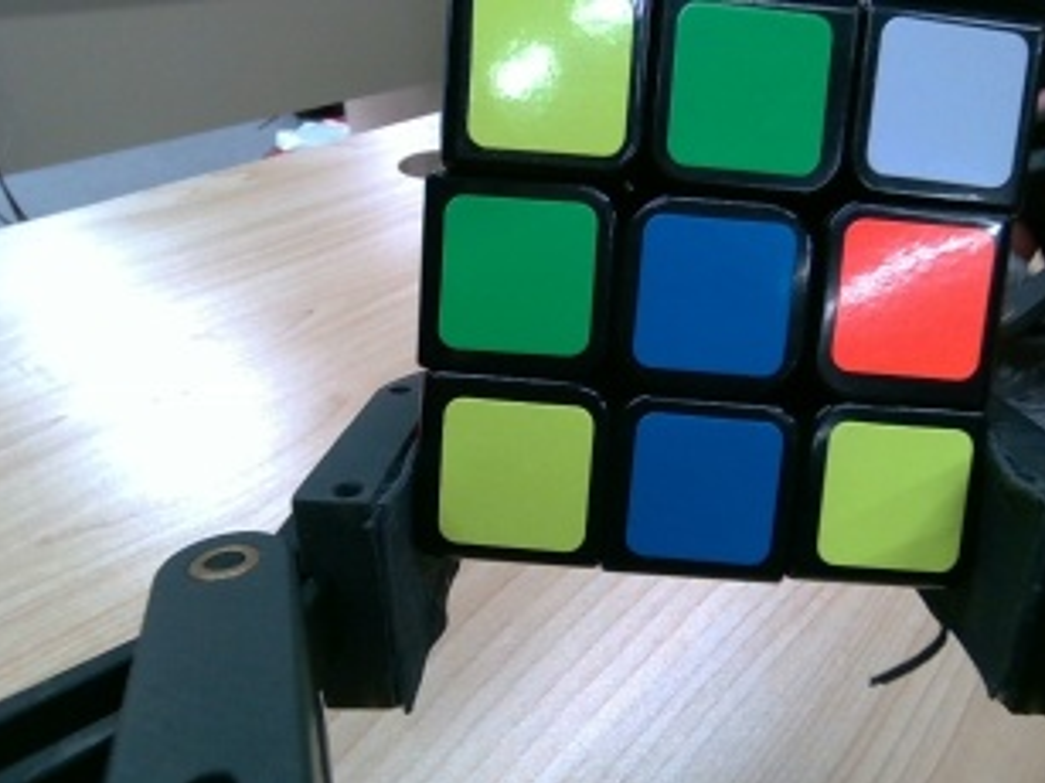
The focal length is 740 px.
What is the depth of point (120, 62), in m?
1.282
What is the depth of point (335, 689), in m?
0.076
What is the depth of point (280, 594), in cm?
6.6
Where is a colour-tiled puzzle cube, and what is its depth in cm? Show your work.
Pixel: (723, 205)
Edges: (423, 270), (997, 298)
Apparent size = √((997 − 423)² + (298 − 270)²) = 575 px
True size ≈ 6.2 cm
Depth = focal length × true size ÷ apparent size = 740 × 6.2 ÷ 575 = 8.0 cm
